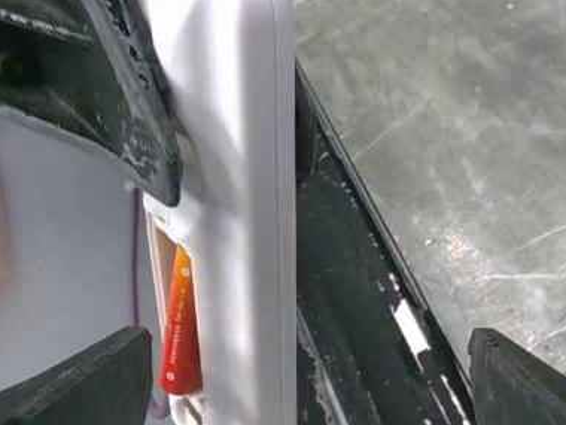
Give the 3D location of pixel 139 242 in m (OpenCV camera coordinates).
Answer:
(-0.106, 0.023, 0.490)

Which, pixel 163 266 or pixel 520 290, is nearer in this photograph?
pixel 163 266

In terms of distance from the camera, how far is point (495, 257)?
0.30 meters

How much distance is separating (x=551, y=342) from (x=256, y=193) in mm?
205

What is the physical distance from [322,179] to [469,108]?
0.321 ft

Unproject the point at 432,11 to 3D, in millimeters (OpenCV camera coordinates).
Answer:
(84, -111, 361)

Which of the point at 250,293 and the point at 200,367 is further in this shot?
the point at 200,367

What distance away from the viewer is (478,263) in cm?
30.9

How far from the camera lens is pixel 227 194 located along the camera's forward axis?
0.13m

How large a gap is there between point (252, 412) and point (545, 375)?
0.07 metres

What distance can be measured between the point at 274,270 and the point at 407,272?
0.704 ft

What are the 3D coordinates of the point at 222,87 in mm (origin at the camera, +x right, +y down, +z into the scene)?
(-11, -22, 120)

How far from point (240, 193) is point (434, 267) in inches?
8.63

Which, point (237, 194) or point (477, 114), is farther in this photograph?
point (477, 114)

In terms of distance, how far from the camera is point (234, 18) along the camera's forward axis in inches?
4.49

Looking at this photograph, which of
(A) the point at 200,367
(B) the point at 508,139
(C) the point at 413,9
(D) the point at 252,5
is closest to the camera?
(D) the point at 252,5

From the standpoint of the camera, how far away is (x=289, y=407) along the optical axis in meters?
0.15

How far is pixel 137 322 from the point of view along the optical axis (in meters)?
0.47

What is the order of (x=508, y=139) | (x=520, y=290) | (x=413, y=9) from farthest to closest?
(x=413, y=9) → (x=508, y=139) → (x=520, y=290)

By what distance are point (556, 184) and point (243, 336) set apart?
20.7 centimetres

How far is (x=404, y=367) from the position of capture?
323mm

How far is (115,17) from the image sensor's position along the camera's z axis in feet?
0.41

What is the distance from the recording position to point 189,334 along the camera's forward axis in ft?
0.52
